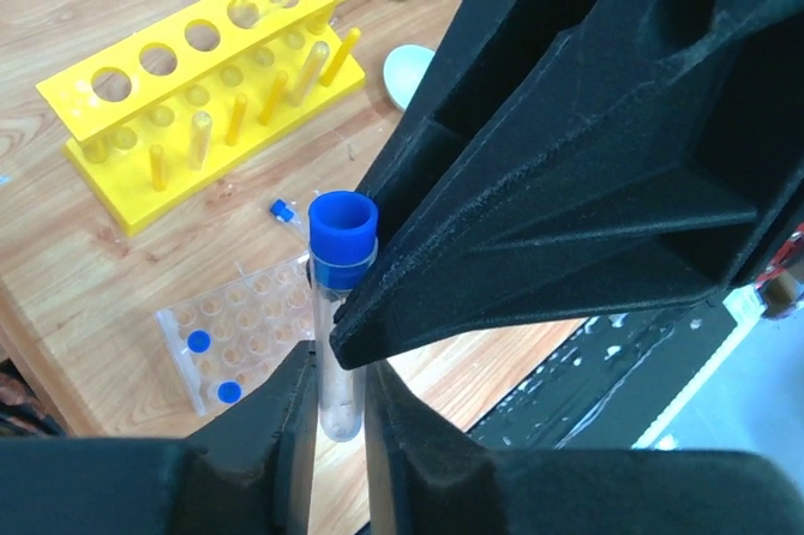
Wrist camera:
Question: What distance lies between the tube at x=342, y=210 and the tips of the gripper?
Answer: roughly 0.063 m

